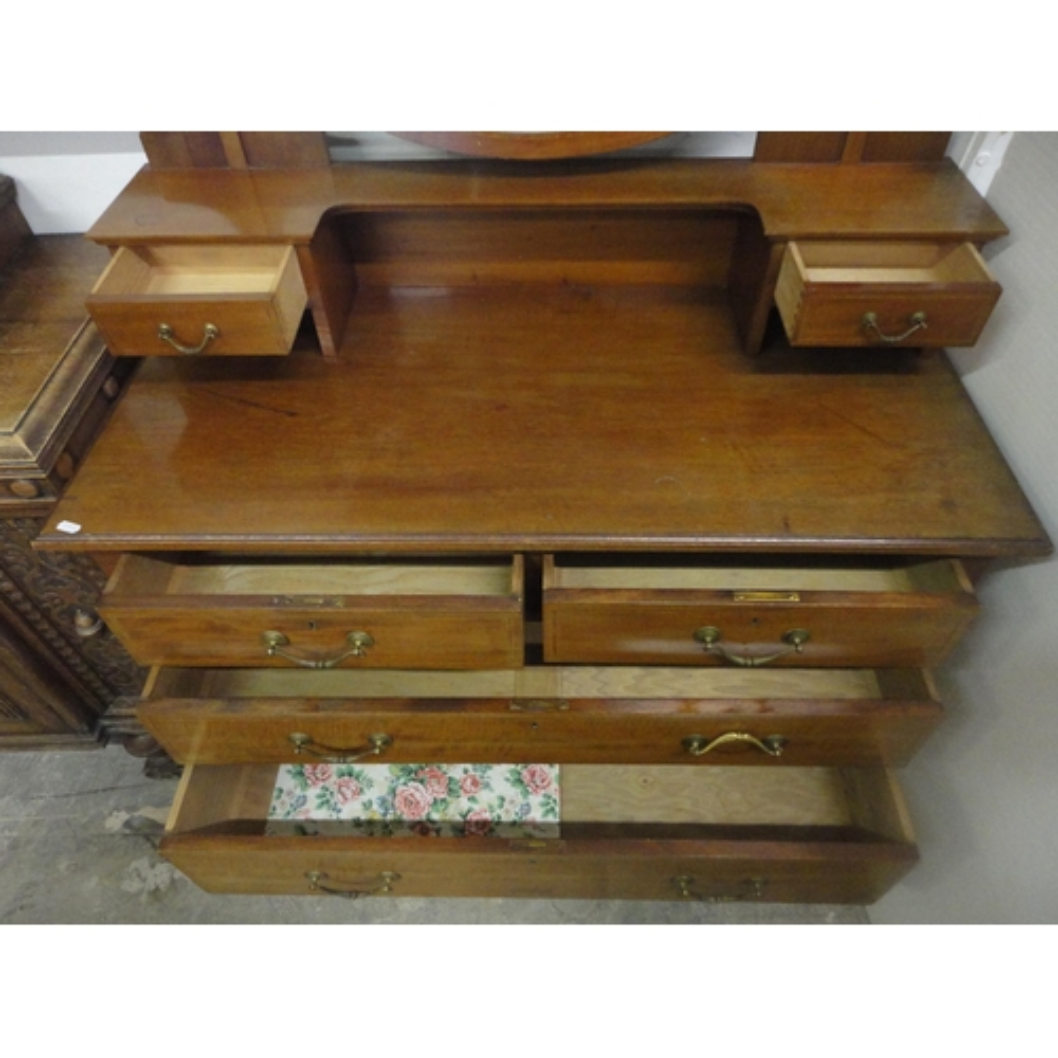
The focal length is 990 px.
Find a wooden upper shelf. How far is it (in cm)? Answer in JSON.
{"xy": [553, 185], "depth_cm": 119.9}
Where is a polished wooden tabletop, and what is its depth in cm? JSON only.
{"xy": [549, 436], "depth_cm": 117.3}
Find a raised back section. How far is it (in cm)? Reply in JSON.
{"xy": [527, 144], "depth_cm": 116.8}
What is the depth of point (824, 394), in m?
1.210
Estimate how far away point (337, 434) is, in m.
1.182
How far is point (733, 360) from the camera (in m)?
1.254
